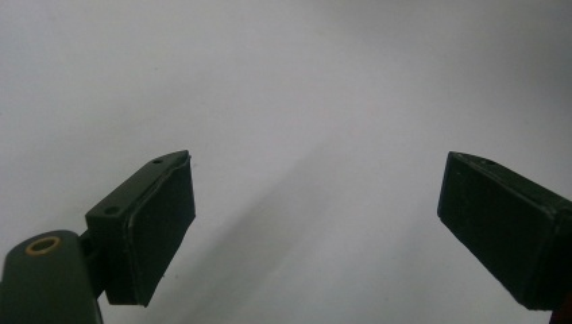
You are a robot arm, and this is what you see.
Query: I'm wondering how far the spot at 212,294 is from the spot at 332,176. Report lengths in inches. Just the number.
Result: 3.3
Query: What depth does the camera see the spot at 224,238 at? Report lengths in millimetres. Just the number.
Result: 137
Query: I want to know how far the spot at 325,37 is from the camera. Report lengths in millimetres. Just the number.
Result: 208
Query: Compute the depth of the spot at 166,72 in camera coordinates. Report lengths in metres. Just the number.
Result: 0.171
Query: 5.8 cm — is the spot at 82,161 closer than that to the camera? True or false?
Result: false
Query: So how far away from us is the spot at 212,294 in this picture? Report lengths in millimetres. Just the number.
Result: 126
